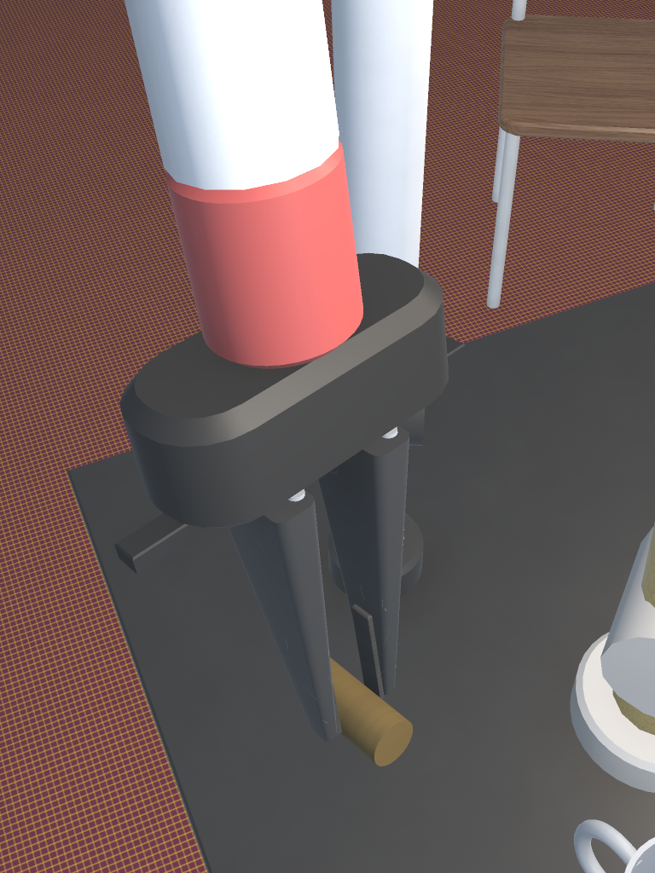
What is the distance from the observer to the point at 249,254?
250mm

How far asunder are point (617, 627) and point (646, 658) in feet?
0.083

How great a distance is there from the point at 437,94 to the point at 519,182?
440 mm

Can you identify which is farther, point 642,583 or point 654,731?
point 654,731

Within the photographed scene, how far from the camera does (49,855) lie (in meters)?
1.621

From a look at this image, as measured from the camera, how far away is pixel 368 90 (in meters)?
0.461

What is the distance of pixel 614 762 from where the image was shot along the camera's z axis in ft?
2.325

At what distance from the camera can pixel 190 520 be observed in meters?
0.277

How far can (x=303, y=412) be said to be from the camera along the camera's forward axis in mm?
272

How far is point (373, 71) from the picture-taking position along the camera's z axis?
17.79 inches

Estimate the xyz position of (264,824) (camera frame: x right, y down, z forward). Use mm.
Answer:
(-40, 249, 709)

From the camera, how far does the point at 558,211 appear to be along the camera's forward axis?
2616 millimetres

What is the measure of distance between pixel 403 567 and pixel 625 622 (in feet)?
0.652

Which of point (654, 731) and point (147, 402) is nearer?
point (147, 402)

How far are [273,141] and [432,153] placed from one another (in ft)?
8.694

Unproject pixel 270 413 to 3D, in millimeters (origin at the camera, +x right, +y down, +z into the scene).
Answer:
(-14, -5, 266)

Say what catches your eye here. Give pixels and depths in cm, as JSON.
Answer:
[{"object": "cylinder", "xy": [369, 719], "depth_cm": 37.0}]

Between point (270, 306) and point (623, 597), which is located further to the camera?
point (623, 597)
